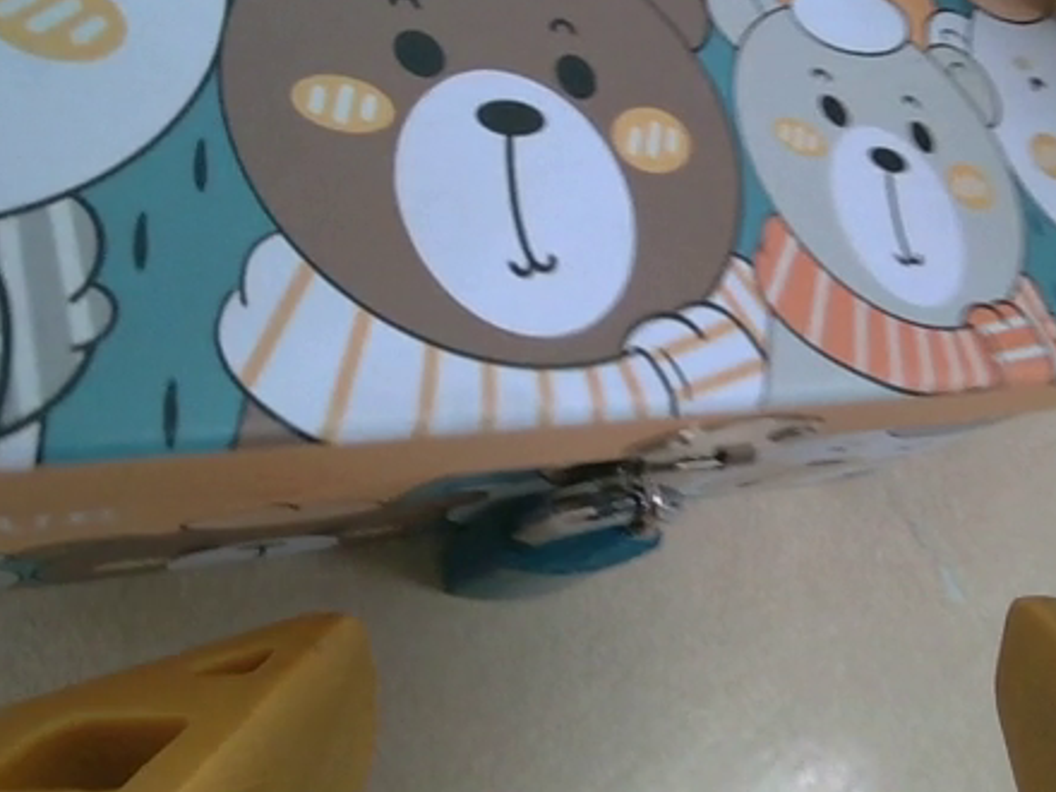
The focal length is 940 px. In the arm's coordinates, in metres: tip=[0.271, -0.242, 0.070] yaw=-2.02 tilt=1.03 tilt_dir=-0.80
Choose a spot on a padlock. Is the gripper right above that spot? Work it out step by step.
Padlock: at (541, 543)
Spot straight below the gripper: (490, 690)
Offset right in the image ≈ -0.005 m, ignoring height (the point only appears right of the landing spot because of the viewpoint)
Offset up in the image ≈ 0.014 m
Image right, in the arm's axes = (cos(yaw), sin(yaw)) = (cos(-2.02), sin(-2.02)) = (-0.434, -0.901)
Image up, in the arm's axes = (-sin(yaw), cos(yaw)) = (0.901, -0.434)
Move = offset right × image right + offset up × image up = -0.005 × (-0.434, -0.901) + 0.014 × (0.901, -0.434) = (0.015, -0.002) m
Target = tip + move = (0.271, -0.242) + (0.015, -0.002) = (0.286, -0.244) m
Length of the move = √(0.015² + (-0.002)²) = 0.015 m
Lined up (within 0.02 m)? 0.015 < 0.02, so yes
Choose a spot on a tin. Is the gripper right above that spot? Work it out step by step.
Tin: at (702, 92)
Spot straight below the gripper: (490, 690)
Offset right in the image ≈ -0.009 m, ignoring height (the point only appears right of the landing spot because of the viewpoint)
Offset up in the image ≈ 0.052 m
Image right, in the arm's axes = (cos(yaw), sin(yaw)) = (cos(-2.02), sin(-2.02)) = (-0.434, -0.901)
Image up, in the arm's axes = (-sin(yaw), cos(yaw)) = (0.901, -0.434)
Move = offset right × image right + offset up × image up = -0.009 × (-0.434, -0.901) + 0.052 × (0.901, -0.434) = (0.051, -0.014) m
Target = tip + move = (0.271, -0.242) + (0.051, -0.014) = (0.322, -0.256) m
Length of the move = √(0.051² + (-0.014)²) = 0.053 m
Lined up (within 0.02 m)? 0.053 ≥ 0.02, so no
